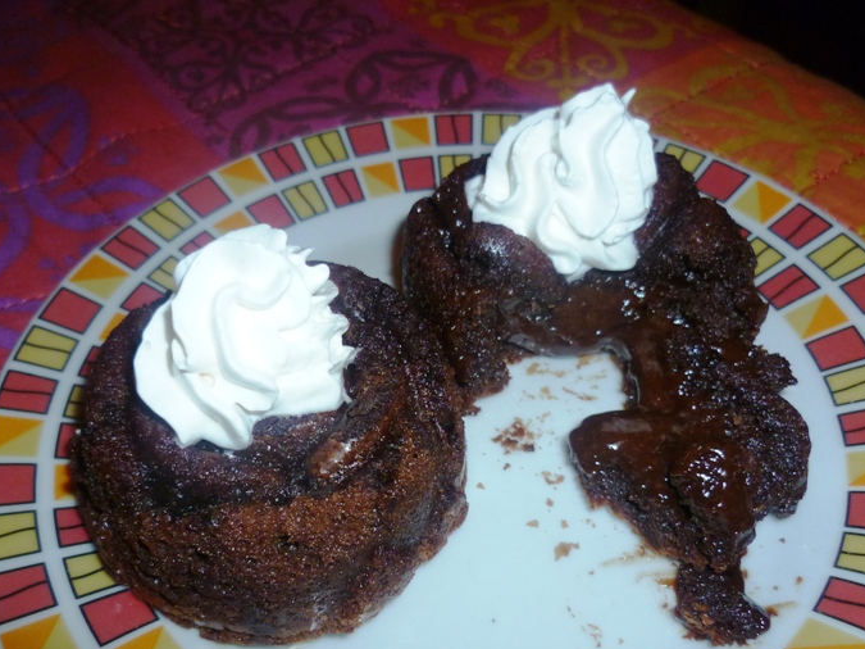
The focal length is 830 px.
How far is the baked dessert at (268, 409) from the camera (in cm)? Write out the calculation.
Edge pixels: (268, 225), (268, 643)
Real span ≈ 8.8 cm
Span in pixels = 643 - 225 = 418 px
Depth = focal length * real span / span in pixels = 830 * 8.8 / 418 = 17.5 cm
